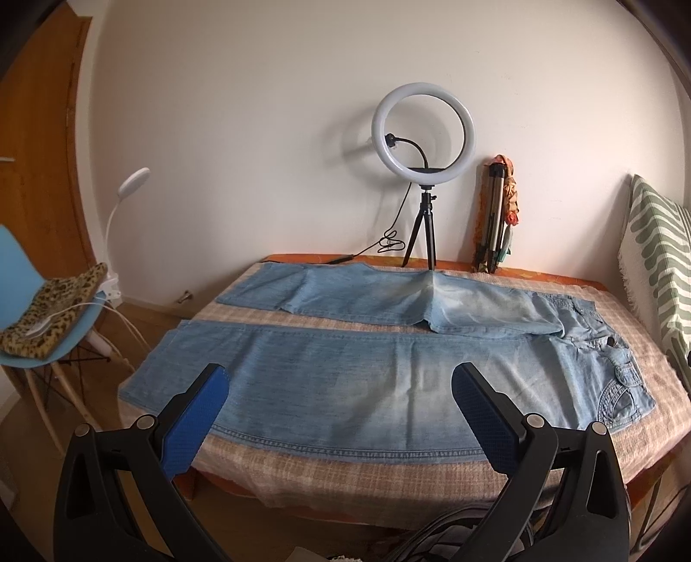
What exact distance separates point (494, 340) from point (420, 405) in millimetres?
201

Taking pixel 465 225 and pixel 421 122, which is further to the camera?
pixel 465 225

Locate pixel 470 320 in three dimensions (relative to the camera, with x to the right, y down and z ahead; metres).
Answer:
(0.249, 0.066, 0.466)

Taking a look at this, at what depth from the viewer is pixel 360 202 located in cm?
73.3

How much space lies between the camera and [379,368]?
376 millimetres

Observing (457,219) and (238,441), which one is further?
(457,219)

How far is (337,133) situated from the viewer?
65.0cm

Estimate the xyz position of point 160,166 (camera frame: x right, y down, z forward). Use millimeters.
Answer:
(-730, -487, 818)

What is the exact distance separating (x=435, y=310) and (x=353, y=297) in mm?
175

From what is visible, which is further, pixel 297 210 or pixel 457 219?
pixel 297 210

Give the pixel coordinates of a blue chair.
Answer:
[71,336]

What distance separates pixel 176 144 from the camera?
75.7cm

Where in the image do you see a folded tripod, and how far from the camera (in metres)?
[495, 215], 0.585 metres

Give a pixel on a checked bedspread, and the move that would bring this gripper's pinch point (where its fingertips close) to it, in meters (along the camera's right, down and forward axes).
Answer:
(328, 470), offset (-0.013, 0.166, 0.110)

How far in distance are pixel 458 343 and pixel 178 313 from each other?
1.30 meters

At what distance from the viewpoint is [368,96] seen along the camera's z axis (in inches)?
22.71

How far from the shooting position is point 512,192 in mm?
546

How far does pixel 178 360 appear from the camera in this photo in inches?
15.95

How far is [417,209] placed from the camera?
0.70 metres

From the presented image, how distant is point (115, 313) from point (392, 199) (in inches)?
65.58
